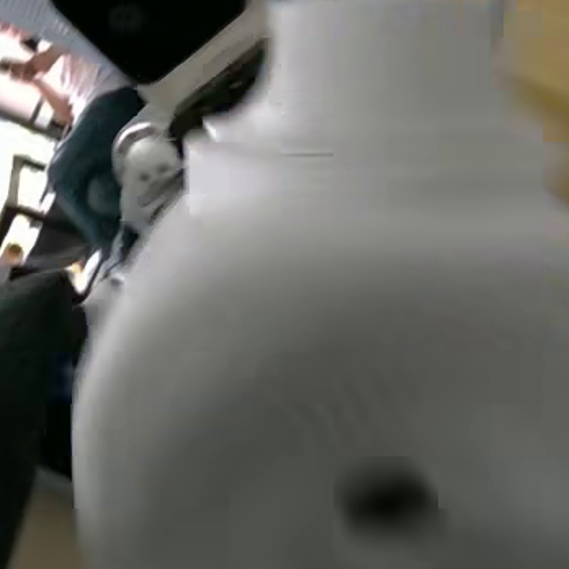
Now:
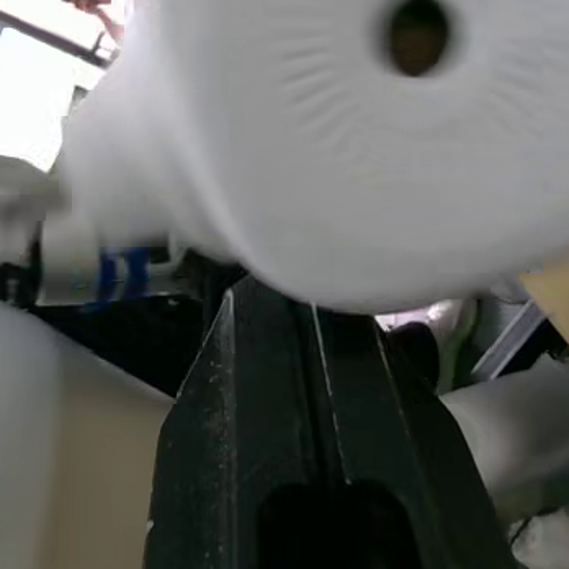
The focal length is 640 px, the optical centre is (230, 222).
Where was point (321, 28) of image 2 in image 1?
moved
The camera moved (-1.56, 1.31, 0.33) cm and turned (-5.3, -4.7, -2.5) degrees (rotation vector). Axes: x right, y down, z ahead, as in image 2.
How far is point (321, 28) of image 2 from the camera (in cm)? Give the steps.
In image 1: it moved, so can't triangulate
Depth ≈ 6.0 cm
